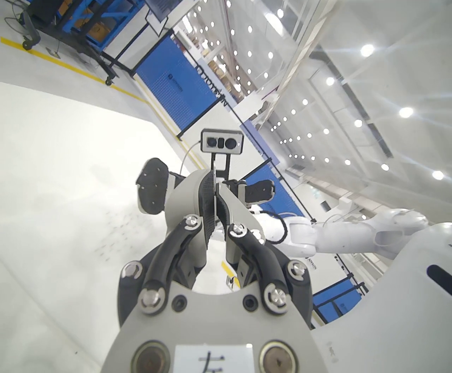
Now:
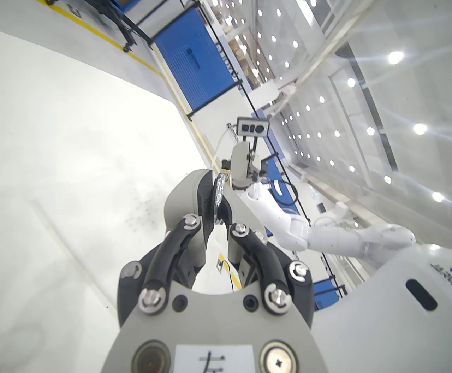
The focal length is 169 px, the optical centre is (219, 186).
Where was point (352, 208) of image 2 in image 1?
[356, 201]
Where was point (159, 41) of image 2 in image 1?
[140, 71]
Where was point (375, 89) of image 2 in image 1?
[355, 83]
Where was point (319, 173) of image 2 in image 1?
[317, 172]
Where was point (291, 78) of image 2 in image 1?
[272, 87]
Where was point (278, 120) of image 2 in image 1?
[267, 128]
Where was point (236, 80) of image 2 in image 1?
[218, 96]
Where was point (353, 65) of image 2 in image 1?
[329, 65]
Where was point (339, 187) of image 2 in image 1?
[339, 183]
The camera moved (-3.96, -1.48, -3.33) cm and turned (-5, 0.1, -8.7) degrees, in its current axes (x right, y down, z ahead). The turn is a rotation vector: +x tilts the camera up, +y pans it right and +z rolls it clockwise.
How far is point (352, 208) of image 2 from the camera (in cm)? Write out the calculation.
Match in image 1: (356, 201)
Lens distortion: too large to triangulate
Estimated depth ≈ 505.1 cm
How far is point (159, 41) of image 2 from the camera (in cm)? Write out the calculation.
Match in image 1: (140, 71)
Lens distortion: too large to triangulate
Estimated depth ≈ 284.3 cm
